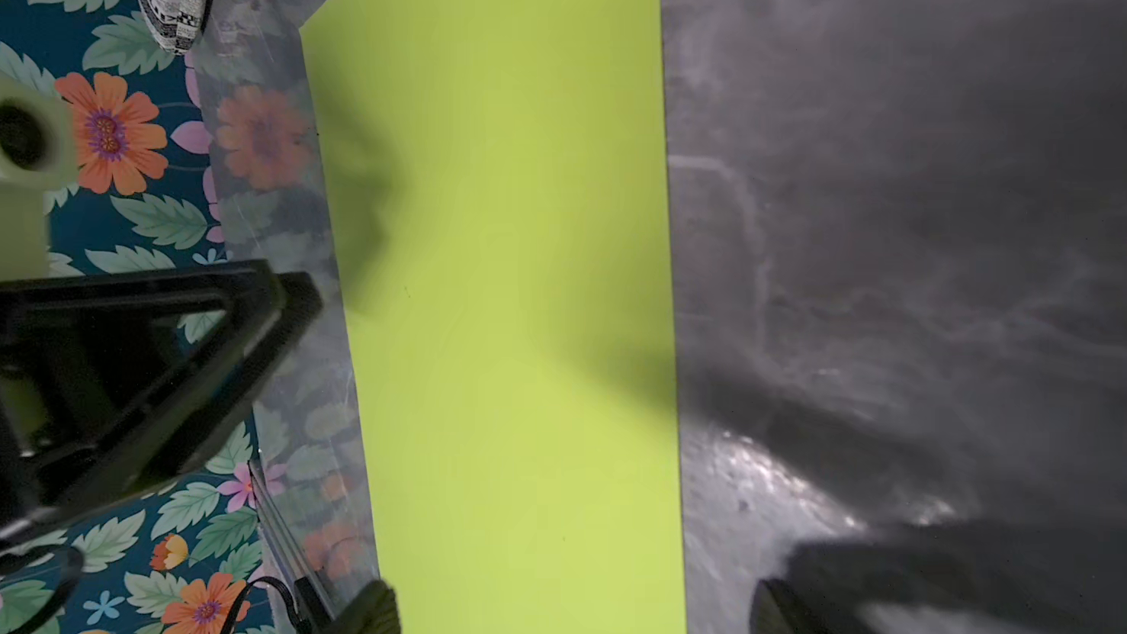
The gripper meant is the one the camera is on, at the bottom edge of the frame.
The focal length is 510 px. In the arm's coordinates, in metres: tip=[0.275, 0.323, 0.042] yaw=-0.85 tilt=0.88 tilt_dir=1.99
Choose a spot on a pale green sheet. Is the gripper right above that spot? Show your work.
Pale green sheet: pixel (483, 43)
Going straight down, the gripper lands at: (563, 609)
Gap right in the image ≈ -0.065 m
Gap up in the image ≈ 0.106 m
Image right, in the arm's axes = (cos(yaw), sin(yaw)) = (cos(-0.85), sin(-0.85)) = (0.660, -0.751)
Image up, in the arm's axes = (-sin(yaw), cos(yaw)) = (0.751, 0.660)
Move = gap right × image right + gap up × image up = -0.065 × (0.660, -0.751) + 0.106 × (0.751, 0.660) = (0.037, 0.119) m
Target = tip + move = (0.275, 0.323) + (0.037, 0.119) = (0.312, 0.442) m
Distance to move = √(0.037² + 0.119²) = 0.125 m
Lined up (within 0.02 m)? 0.125 ≥ 0.02, so no
